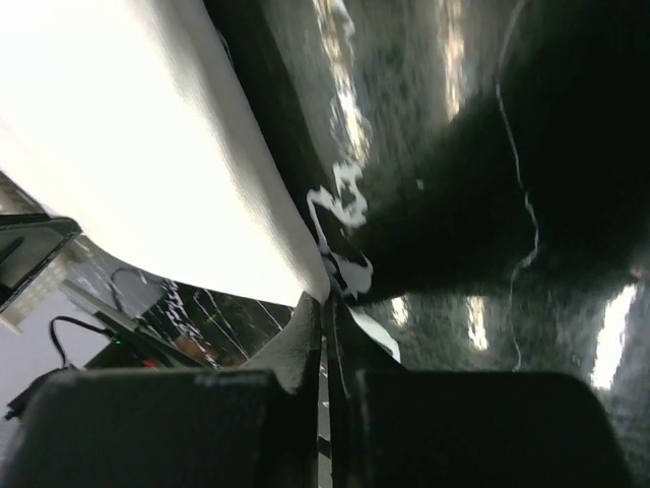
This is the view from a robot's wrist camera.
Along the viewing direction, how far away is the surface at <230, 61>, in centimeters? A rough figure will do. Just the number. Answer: 10
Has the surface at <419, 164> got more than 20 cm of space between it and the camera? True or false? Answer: False.
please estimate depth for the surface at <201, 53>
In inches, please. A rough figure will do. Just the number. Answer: 4
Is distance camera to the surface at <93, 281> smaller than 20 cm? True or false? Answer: False.
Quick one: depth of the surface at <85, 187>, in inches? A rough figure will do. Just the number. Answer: 9
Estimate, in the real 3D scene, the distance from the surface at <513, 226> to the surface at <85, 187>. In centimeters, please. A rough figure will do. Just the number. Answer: 23
